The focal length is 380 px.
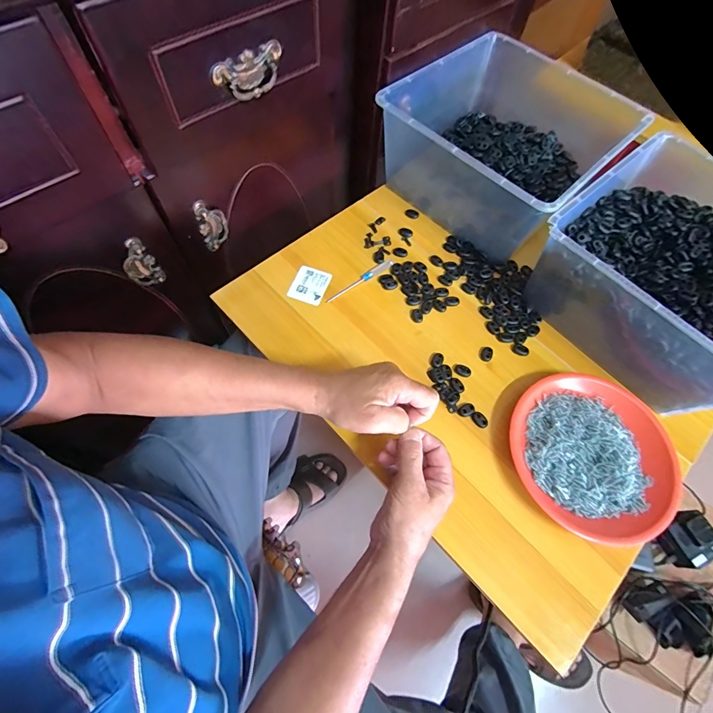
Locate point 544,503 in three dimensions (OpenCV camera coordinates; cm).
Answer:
(21.1, 16.5, 42.3)

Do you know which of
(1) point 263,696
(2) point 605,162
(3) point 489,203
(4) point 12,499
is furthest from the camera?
(3) point 489,203

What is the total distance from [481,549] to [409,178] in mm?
571

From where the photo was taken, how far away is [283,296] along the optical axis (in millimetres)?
539

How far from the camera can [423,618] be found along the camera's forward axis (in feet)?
2.67

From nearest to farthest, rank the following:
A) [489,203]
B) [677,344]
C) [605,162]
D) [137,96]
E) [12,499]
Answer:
1. [12,499]
2. [137,96]
3. [677,344]
4. [605,162]
5. [489,203]

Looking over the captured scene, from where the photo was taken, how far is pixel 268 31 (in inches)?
15.94

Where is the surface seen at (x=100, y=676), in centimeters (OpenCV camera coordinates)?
(-14.3, 17.9, 21.0)

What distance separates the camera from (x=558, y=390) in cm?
48.0

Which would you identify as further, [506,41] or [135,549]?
[506,41]

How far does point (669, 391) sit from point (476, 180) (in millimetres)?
412

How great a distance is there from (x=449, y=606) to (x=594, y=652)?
0.862ft

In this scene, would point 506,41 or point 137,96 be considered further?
point 506,41

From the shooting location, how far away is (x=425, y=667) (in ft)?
2.43

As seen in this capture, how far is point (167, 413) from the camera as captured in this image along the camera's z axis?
382mm

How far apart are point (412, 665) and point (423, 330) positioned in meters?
0.70

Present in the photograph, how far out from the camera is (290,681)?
1.018ft

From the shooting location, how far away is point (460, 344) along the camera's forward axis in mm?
522

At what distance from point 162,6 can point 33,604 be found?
0.46 meters

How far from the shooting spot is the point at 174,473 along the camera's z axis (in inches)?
18.42

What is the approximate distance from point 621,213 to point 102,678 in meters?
0.71

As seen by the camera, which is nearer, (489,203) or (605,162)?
(605,162)

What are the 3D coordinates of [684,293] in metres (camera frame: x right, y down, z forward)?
(0.422, -0.081, 0.483)
